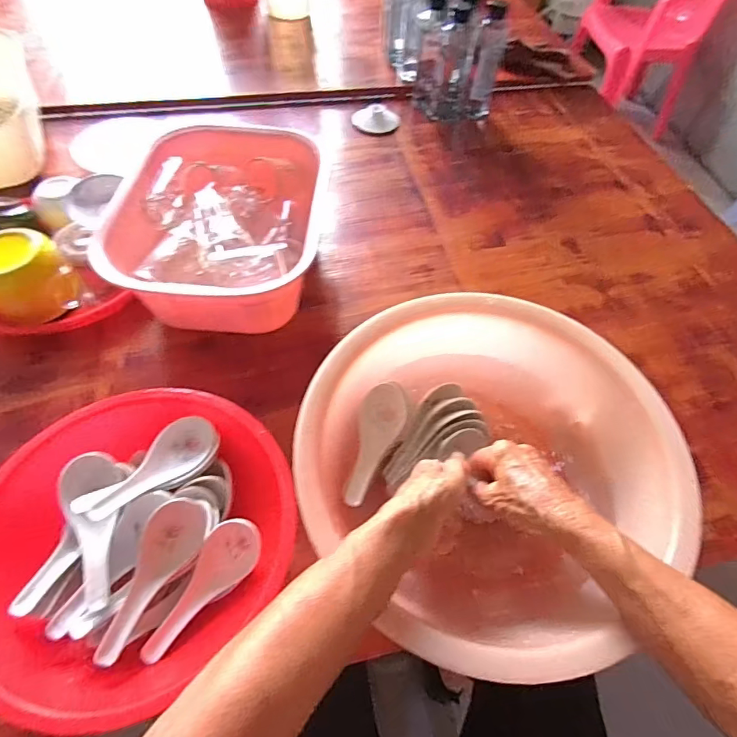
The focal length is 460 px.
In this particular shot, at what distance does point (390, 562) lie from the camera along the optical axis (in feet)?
1.01

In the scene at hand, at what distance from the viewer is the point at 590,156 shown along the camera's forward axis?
2.622 ft

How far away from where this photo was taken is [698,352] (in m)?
0.58

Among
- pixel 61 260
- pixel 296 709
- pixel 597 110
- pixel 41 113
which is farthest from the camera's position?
pixel 597 110

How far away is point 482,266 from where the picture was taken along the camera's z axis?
651mm

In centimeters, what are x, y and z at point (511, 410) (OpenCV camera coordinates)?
(16.3, 4.7, 51.9)

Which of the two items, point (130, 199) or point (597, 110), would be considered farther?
point (597, 110)

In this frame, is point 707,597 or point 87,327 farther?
point 87,327

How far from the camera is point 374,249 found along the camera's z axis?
652 millimetres

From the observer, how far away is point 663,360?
573 mm

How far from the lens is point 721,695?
256 mm

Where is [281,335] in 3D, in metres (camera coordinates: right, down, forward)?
(-0.108, -0.042, 0.576)

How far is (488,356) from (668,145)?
165.5 centimetres

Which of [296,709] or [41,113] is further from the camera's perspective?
[41,113]

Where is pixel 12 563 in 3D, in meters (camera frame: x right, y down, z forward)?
(-0.283, 0.155, 0.375)

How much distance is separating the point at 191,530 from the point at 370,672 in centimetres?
27.1

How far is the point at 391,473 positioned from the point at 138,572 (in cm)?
23.3

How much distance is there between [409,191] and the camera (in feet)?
2.40

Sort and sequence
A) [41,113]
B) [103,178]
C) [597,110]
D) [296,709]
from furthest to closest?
1. [597,110]
2. [41,113]
3. [103,178]
4. [296,709]

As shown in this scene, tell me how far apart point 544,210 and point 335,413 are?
52.4cm

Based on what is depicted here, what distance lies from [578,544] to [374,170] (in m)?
0.64

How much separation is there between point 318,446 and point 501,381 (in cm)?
24.1

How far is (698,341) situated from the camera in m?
0.59
